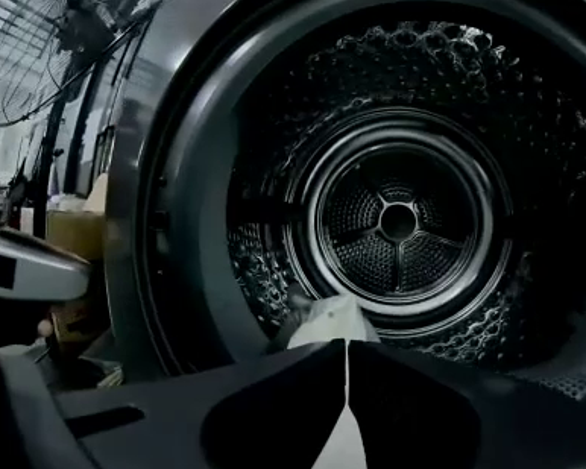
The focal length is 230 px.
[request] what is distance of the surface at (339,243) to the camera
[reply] 60.1cm.
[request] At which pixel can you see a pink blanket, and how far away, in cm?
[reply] Can't see any pink blanket.
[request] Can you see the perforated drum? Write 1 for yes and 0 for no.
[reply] 1
